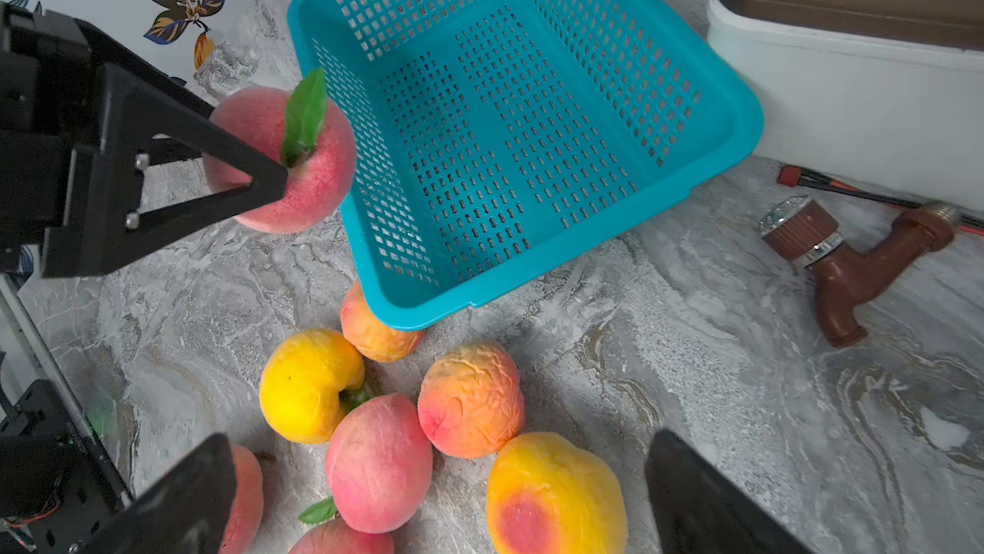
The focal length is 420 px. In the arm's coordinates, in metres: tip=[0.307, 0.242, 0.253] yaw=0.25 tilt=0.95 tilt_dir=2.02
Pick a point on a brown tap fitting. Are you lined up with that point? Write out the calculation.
Brown tap fitting: at (797, 227)
Spot straight below the gripper: (526, 447)
Gap right in the image ≈ 0.184 m
Gap up in the image ≈ 0.120 m
Image right, in the arm's axes = (cos(yaw), sin(yaw)) = (cos(0.25), sin(0.25)) = (0.969, 0.247)
Image up, in the arm's axes = (-sin(yaw), cos(yaw)) = (-0.247, 0.969)
Move = gap right × image right + gap up × image up = 0.184 × (0.969, 0.247) + 0.120 × (-0.247, 0.969) = (0.149, 0.162) m
Target = tip + move = (0.307, 0.242) + (0.149, 0.162) = (0.456, 0.404) m
Length of the move = √(0.149² + 0.162²) = 0.220 m
Lined up (within 0.02 m)? 0.220 ≥ 0.02, so no
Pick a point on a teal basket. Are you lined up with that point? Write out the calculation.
Teal basket: at (544, 110)
Spot straight below the gripper: (526, 447)
Gap right in the image ≈ 0.035 m
Gap up in the image ≈ 0.271 m
Image right, in the arm's axes = (cos(yaw), sin(yaw)) = (cos(0.25), sin(0.25)) = (0.969, 0.247)
Image up, in the arm's axes = (-sin(yaw), cos(yaw)) = (-0.247, 0.969)
Move = gap right × image right + gap up × image up = 0.035 × (0.969, 0.247) + 0.271 × (-0.247, 0.969) = (-0.033, 0.271) m
Target = tip + move = (0.307, 0.242) + (-0.033, 0.271) = (0.274, 0.513) m
Length of the move = √((-0.033)² + 0.271²) = 0.273 m
Lined up (within 0.02 m)? 0.273 ≥ 0.02, so no
